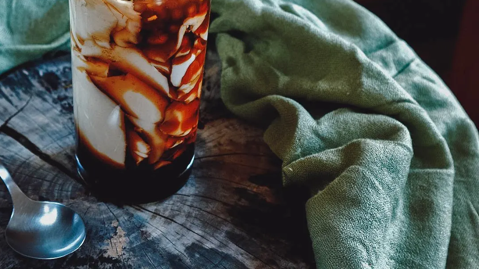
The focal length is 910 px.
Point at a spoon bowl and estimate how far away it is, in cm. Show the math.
Pixel: (44, 230)
Edges: (7, 227), (85, 233)
Apparent size = sqrt((85 - 7)^2 + (233 - 227)^2) = 78 px
Physical size: about 4.1 cm
Depth = focal length * physical size / apparent size = 910 * 4.1 / 78 = 47.8 cm
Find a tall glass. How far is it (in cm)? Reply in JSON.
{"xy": [137, 81], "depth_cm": 44.7}
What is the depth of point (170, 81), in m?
0.45
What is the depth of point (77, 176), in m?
0.51
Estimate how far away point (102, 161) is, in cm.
48.4
